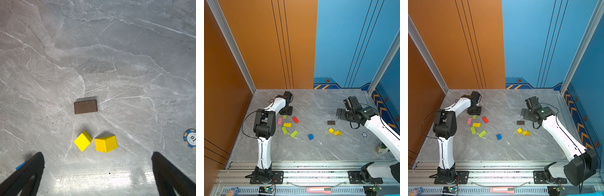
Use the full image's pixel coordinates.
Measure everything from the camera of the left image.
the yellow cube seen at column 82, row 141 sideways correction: left by 1.3 inches
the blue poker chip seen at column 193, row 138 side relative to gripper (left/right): right
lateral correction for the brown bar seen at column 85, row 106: left by 1.1 inches
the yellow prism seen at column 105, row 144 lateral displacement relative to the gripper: right by 0.8 inches
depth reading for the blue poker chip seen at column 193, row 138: 10.1 inches
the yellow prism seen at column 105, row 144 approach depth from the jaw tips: 4.7 inches
